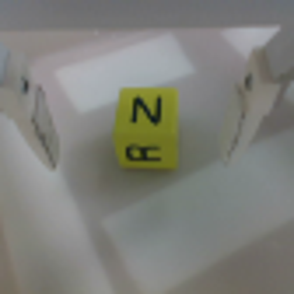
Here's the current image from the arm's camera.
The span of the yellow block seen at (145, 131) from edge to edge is 3.1 cm.
